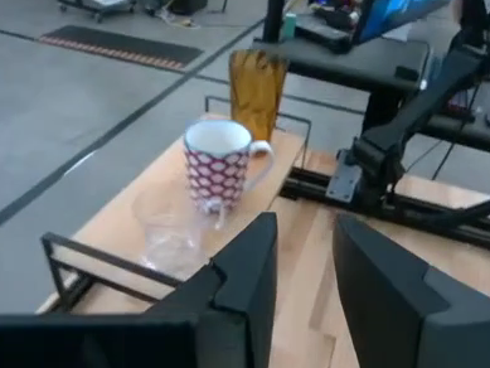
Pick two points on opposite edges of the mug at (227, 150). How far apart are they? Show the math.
Physical size ≈ 10.4 cm
Edge pixels: (189, 189), (248, 130)
Size in the image = √((248 − 189)² + (189 − 130)²) = 83 px
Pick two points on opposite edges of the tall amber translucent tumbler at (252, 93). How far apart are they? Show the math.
Physical size ≈ 8.0 cm
Edge pixels: (231, 89), (280, 99)
Size in the image = √((280 − 231)² + (99 − 89)²) = 50 px
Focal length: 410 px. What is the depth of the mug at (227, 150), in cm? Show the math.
Distance from the camera = focal length × physical size / size in the image = 410 × 10.4 / 83 = 51.4 cm
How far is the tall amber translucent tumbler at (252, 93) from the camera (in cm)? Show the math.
Distance from the camera = focal length × physical size / size in the image = 410 × 8.0 / 50 = 65.6 cm
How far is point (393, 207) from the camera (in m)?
0.80
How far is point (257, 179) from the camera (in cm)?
61.7
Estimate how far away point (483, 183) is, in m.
2.33
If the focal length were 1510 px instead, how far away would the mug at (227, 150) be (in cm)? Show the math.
Distance from the camera = focal length × physical size / size in the image = 1510 × 10.4 / 83 = 189.2 cm
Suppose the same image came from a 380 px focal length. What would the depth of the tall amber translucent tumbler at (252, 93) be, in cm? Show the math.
Distance from the camera = focal length × physical size / size in the image = 380 × 8.0 / 50 = 60.8 cm
